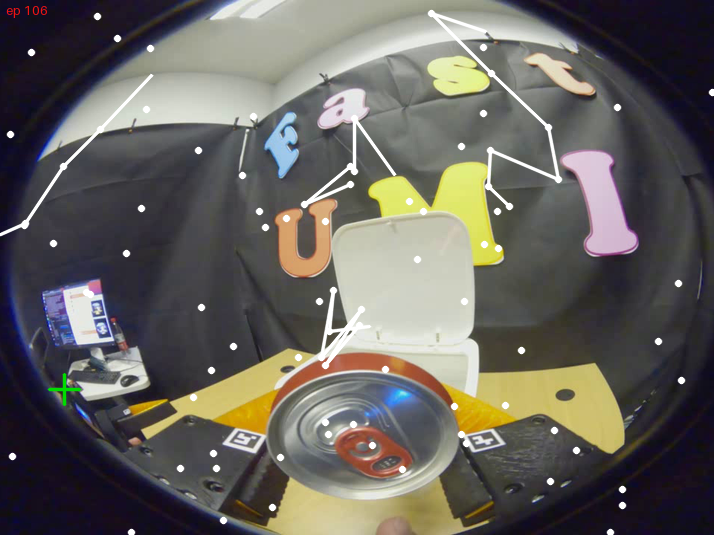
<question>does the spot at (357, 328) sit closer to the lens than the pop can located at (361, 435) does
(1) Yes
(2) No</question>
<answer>2</answer>
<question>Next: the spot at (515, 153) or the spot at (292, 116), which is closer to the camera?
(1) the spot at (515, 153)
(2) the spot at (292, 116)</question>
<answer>1</answer>
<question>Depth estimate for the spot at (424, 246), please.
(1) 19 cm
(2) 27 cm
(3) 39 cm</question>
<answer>2</answer>
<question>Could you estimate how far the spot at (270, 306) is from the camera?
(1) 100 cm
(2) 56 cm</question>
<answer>1</answer>
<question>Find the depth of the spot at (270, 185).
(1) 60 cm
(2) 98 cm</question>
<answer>2</answer>
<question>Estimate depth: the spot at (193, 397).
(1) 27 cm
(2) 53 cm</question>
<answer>2</answer>
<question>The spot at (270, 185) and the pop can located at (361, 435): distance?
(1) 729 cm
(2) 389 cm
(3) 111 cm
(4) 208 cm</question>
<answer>3</answer>
